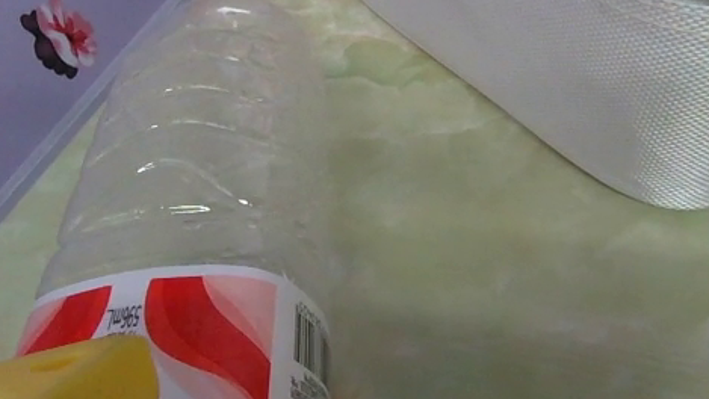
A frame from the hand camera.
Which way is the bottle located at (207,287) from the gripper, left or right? left
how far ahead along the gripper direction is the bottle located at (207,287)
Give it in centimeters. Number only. 2.1
